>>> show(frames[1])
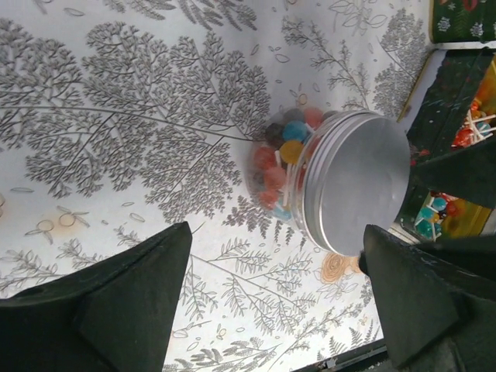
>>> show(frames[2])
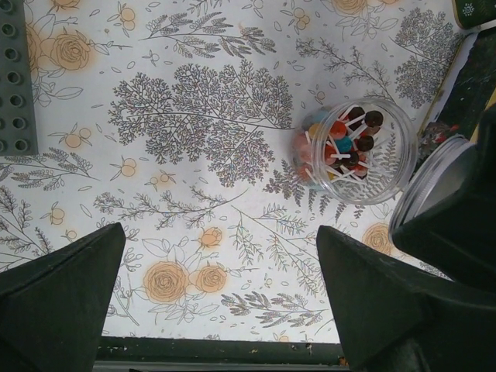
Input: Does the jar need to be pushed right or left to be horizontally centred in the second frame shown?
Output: left
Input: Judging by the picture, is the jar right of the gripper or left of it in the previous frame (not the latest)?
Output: right
